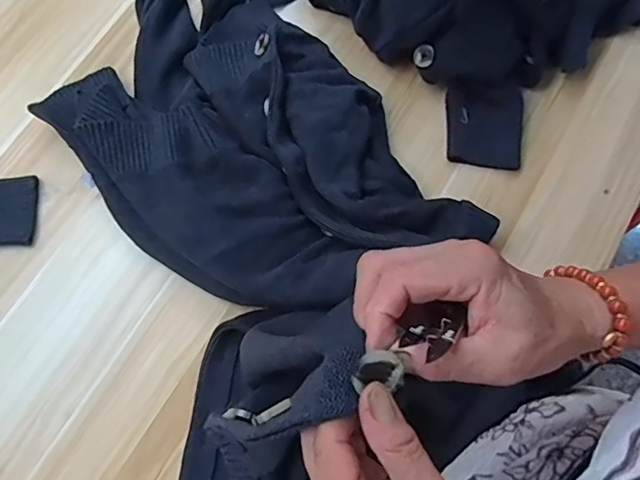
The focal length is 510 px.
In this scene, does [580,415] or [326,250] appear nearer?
[580,415]

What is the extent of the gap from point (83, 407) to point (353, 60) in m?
0.527

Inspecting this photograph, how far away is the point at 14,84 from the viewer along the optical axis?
65.5 cm

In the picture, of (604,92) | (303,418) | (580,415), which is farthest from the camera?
(604,92)

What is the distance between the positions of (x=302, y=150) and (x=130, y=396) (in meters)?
0.337

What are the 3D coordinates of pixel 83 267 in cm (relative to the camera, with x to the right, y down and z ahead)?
(-27.3, 3.1, 56.8)

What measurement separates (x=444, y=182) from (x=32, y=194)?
499mm

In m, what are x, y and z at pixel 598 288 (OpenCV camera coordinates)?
(0.154, 0.026, 0.310)

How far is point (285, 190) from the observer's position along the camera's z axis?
1.912 ft

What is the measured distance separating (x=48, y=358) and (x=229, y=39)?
43.7cm

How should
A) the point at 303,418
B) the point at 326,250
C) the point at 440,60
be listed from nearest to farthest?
the point at 303,418 < the point at 326,250 < the point at 440,60

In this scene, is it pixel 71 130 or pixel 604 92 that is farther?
pixel 604 92

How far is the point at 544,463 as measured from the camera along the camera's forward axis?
0.385 meters

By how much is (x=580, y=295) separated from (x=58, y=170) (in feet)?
1.859

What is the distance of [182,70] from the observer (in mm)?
637

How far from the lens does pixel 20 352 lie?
20.86 inches

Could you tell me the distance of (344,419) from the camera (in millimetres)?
262

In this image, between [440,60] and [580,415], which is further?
[440,60]

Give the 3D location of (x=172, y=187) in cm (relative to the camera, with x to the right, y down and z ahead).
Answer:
(-16.6, -5.9, 55.8)

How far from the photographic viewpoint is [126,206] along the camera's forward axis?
56.7 centimetres

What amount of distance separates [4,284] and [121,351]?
0.171 m

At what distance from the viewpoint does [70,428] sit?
21.26 inches

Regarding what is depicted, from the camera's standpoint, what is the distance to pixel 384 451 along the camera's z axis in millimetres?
251
